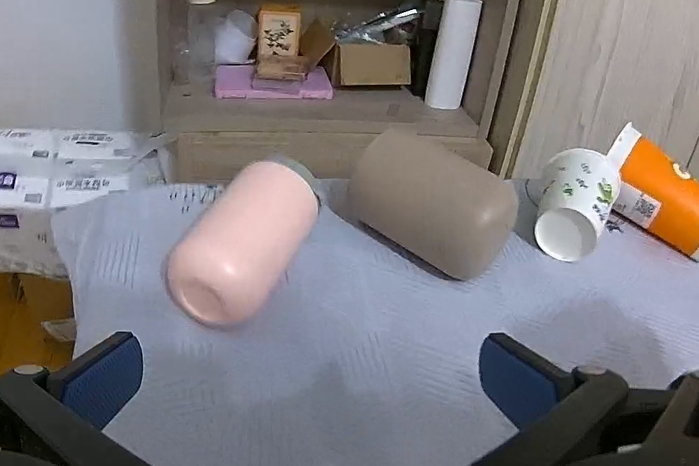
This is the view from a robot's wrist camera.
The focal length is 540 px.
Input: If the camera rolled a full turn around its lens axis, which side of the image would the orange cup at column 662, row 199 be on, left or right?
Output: right
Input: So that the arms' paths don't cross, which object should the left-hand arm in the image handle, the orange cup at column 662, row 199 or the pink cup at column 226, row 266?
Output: the pink cup
